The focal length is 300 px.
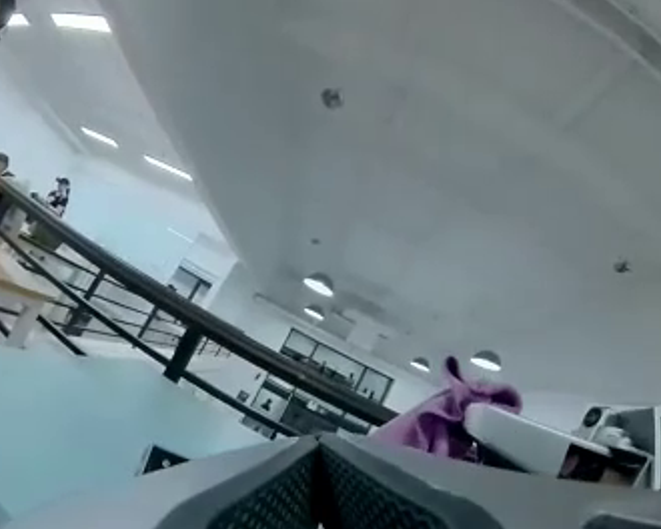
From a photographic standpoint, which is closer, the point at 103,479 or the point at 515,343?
the point at 103,479

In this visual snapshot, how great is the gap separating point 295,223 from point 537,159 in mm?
3781

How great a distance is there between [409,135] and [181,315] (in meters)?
2.820

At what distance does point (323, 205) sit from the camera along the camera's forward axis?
450.9 cm

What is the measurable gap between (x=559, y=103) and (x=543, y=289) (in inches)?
96.55

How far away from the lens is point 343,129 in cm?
329.3

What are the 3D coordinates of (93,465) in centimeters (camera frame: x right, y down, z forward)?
(-33.8, 28.4, 30.9)

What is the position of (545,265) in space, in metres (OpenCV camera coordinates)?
(2.637, -0.013, 3.278)

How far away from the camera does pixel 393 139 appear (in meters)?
3.115

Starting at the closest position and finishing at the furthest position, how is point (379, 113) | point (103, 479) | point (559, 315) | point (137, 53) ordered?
1. point (103, 479)
2. point (137, 53)
3. point (379, 113)
4. point (559, 315)

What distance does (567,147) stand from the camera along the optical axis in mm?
2239

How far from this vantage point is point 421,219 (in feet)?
12.522

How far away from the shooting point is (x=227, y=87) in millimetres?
2602

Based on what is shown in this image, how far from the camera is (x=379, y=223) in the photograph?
4.284 m

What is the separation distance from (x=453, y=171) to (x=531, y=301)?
2264 mm

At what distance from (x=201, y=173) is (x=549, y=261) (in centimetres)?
424.1

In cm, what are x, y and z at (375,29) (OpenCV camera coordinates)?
(39.8, -204.8, 226.4)

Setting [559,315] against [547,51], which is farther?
[559,315]

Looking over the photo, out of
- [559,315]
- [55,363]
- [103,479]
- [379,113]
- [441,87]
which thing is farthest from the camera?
[559,315]

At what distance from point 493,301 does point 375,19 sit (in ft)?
12.994

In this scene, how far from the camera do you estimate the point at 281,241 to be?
19.334ft

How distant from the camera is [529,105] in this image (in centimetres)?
217.6

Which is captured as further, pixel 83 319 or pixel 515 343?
pixel 515 343
